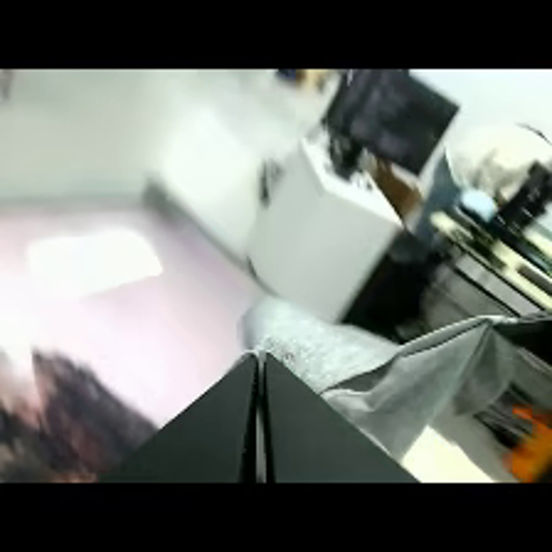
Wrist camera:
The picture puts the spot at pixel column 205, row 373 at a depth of 1015 mm.
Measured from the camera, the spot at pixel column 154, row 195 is 1425 mm away.
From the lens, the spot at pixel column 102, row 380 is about 886 mm away.
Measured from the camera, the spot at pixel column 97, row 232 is 1178 mm away.
